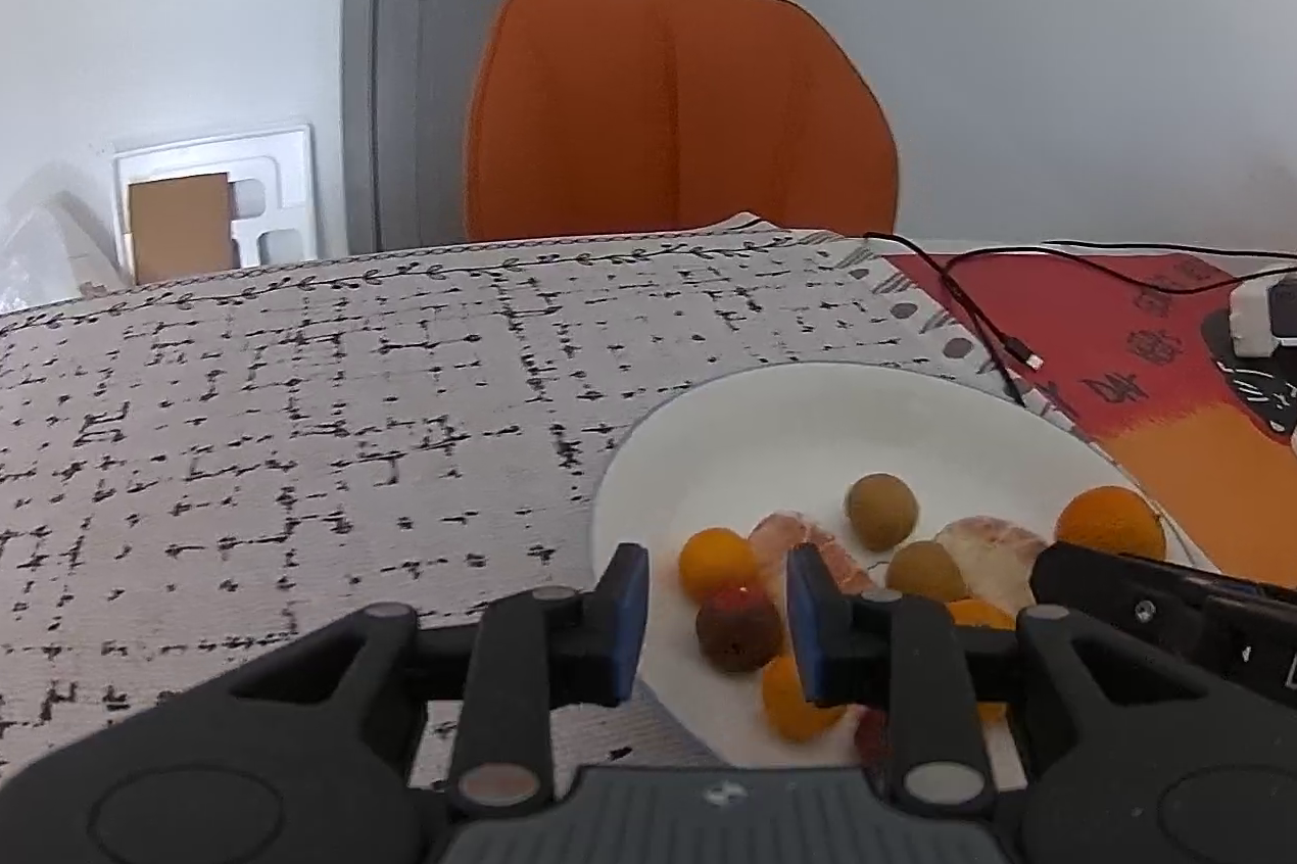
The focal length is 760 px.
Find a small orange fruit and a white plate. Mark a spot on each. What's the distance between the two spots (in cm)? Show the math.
Small orange fruit: at (716, 559), depth ≈ 22.7 cm
White plate: at (738, 448), depth ≈ 27.7 cm
Gap in the image plane ≈ 3.0 cm
Depth gap = 27.7 - 22.7 = 5.0 cm
Total distance = √(gap in the image plane² + depth gap²) = √(3.0² + 5.0²) = 5.8 cm
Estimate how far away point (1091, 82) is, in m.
0.848
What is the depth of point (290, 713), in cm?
6.3
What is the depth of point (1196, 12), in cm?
67.7
